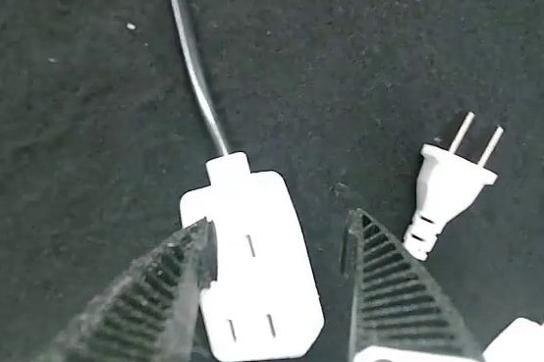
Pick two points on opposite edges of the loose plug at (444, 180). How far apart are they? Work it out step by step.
Real size ≈ 2.2 cm
Endpoints: (423, 160), (471, 204)
Apparent size = sqrt((471 - 423)^2 + (204 - 160)^2) = 65 px
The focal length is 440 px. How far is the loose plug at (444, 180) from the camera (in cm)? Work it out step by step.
Distance = focal length * real size / apparent size = 440 * 2.2 / 65 = 14.9 cm
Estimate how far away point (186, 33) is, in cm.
13.0
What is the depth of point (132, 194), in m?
0.132
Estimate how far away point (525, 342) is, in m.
0.171
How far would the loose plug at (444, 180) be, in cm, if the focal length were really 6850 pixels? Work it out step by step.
Distance = focal length * real size / apparent size = 6850 * 2.2 / 65 = 231.8 cm
